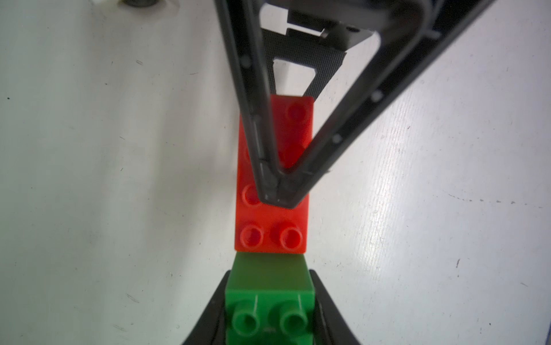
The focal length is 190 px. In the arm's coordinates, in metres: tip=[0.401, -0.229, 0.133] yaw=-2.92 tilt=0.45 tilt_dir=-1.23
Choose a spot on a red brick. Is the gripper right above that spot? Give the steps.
Red brick: pixel (272, 226)
Spot straight below the gripper: (272, 279)
Offset right in the picture ≈ 0.000 m
Offset up in the picture ≈ 0.028 m
Picture right, in the arm's axes = (cos(yaw), sin(yaw)) = (cos(-2.92), sin(-2.92)) = (-0.976, -0.220)
Picture up, in the arm's axes = (-sin(yaw), cos(yaw)) = (0.220, -0.976)
Move = offset right * picture right + offset up * picture up = 0.000 * (-0.976, -0.220) + 0.028 * (0.220, -0.976) = (0.006, -0.027) m
Goal = tip + move = (0.401, -0.229) + (0.006, -0.027) = (0.407, -0.256) m
Length of the move = sqrt(0.006^2 + (-0.027)^2) = 0.028 m
Lined up (within 0.02 m)? 0.028 >= 0.02, so no
